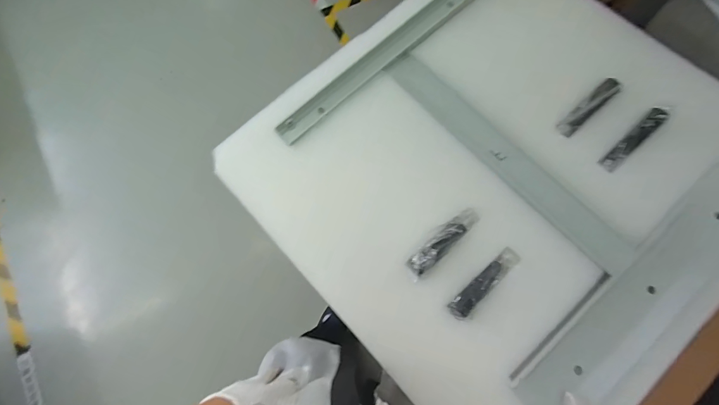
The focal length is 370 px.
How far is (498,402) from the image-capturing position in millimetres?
474

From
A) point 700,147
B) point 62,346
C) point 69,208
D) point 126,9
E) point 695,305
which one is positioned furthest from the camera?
point 126,9

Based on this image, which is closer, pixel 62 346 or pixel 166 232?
pixel 62 346

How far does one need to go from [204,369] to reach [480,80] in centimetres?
150.5

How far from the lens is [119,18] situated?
1.918m

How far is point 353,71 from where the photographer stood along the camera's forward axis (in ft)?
1.993

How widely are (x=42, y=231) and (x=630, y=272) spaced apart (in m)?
1.938

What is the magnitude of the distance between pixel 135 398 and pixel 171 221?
70.5 cm

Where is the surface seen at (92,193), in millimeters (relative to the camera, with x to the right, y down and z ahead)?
(-1178, -40, 1626)

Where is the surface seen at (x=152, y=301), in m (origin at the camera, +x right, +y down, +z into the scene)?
(-0.883, 0.422, 1.572)

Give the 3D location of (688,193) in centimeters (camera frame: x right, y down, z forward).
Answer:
(47.9, -1.2, 53.7)

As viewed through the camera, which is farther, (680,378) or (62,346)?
(62,346)

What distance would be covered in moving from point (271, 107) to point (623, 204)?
0.562m

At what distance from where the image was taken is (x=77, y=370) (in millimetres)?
1390

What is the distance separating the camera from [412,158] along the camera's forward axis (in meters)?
0.575

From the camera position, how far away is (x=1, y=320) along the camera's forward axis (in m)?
1.413

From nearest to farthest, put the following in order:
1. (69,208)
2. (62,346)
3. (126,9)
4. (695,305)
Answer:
1. (695,305)
2. (62,346)
3. (69,208)
4. (126,9)

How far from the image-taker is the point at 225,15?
2050mm

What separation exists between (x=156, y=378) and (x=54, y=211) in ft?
2.663

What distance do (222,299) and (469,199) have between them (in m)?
1.360

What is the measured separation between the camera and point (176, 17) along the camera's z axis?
2029mm

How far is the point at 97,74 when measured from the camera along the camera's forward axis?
1728 mm
